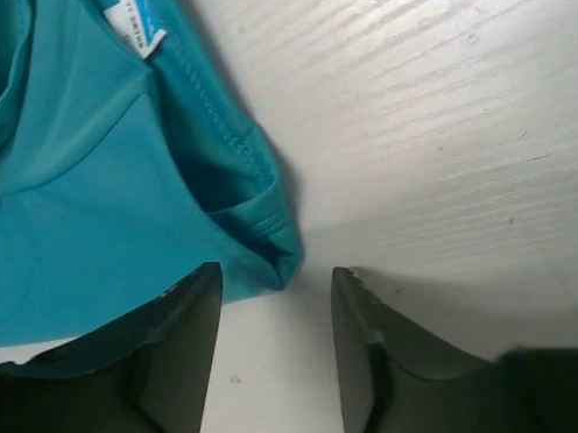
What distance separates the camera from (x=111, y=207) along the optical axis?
189 millimetres

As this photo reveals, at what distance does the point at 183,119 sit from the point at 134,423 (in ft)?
0.370

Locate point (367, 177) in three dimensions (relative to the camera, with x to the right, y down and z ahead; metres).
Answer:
(0.024, -0.012, 0.140)

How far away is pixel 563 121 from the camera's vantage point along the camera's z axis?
0.110 meters

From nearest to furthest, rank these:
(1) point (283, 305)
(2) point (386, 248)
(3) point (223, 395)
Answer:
(2) point (386, 248) < (1) point (283, 305) < (3) point (223, 395)

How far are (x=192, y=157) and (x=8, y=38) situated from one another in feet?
0.343

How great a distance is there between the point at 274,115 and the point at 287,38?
0.079 feet

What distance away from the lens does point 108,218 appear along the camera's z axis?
19.7cm

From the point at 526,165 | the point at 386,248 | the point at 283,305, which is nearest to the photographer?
the point at 526,165

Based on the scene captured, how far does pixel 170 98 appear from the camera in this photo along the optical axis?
16.4cm

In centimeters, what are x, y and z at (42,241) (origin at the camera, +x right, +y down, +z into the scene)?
(-12.6, 1.3, 23.4)

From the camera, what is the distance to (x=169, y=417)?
0.314 ft

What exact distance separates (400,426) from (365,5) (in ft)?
0.362

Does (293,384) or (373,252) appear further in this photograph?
(293,384)

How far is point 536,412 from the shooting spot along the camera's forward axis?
0.114 feet

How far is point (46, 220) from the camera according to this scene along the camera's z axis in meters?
0.225

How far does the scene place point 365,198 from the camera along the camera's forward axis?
0.142m

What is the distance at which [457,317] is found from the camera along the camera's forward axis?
136 mm

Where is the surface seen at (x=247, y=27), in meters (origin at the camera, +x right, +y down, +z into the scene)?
(-0.013, -0.061, 0.149)

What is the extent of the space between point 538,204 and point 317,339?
0.088 metres

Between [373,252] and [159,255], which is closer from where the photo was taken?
[373,252]

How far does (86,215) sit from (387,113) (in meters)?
0.144

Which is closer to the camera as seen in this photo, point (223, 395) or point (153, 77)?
point (153, 77)
